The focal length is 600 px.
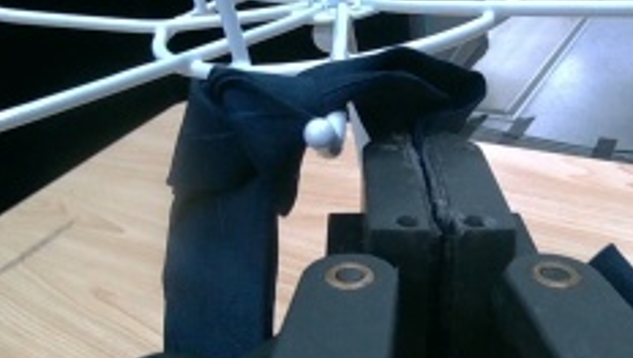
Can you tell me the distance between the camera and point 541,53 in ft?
6.76

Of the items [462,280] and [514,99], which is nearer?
[462,280]

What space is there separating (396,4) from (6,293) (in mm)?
373

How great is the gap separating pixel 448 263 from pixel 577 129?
5.561 feet

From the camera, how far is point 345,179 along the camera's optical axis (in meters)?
0.46

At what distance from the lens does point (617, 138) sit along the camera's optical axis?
1.53 meters

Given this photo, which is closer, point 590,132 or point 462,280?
point 462,280

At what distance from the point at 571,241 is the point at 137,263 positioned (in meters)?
0.29

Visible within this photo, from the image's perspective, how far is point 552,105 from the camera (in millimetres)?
1745

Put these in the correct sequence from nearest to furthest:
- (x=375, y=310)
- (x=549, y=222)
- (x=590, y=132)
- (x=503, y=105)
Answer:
(x=375, y=310), (x=549, y=222), (x=590, y=132), (x=503, y=105)

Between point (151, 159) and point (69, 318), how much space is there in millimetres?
189

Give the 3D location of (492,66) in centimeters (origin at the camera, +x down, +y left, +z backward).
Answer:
(-39.9, -62.8, -205.1)

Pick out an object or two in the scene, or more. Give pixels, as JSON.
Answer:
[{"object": "dark navy bow tie", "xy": [244, 165]}]

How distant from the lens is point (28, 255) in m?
0.46

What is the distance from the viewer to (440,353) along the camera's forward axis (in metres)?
0.09

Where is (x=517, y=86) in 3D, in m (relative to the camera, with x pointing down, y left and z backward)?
(-0.305, -0.660, -1.889)

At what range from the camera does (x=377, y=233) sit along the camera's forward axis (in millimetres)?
80

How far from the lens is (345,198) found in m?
0.44
